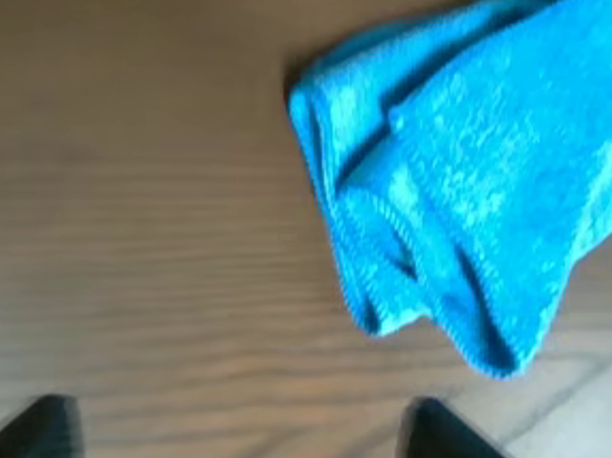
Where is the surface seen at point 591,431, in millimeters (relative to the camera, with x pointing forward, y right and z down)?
(377, 145, 103)

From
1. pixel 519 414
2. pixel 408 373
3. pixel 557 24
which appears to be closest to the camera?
pixel 557 24

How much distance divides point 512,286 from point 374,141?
0.071 metres

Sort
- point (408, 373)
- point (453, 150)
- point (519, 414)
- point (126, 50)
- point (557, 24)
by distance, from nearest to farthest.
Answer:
point (126, 50)
point (453, 150)
point (557, 24)
point (408, 373)
point (519, 414)

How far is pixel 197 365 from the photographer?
24.3cm

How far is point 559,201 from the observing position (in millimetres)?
263

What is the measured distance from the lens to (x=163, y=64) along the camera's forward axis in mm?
219

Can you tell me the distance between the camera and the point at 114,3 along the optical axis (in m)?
0.207

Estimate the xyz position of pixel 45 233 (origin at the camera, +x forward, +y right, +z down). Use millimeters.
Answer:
(206, -80, 1)

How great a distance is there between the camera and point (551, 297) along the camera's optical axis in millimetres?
260

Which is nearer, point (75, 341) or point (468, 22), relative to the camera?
point (75, 341)

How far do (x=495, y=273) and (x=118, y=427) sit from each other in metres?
0.139

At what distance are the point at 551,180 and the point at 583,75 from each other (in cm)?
4.4

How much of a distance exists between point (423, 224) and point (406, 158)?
0.079ft

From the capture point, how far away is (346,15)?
25.6 centimetres

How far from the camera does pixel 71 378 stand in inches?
8.58

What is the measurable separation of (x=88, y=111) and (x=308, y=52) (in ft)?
0.276

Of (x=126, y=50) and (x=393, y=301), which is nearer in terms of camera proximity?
(x=126, y=50)

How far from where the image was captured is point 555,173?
0.864ft

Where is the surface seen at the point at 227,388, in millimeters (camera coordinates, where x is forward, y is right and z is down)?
(251, -29, 57)

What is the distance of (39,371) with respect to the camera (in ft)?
0.694

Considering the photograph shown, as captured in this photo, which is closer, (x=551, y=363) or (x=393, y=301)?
(x=393, y=301)

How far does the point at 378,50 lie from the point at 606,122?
0.316 ft
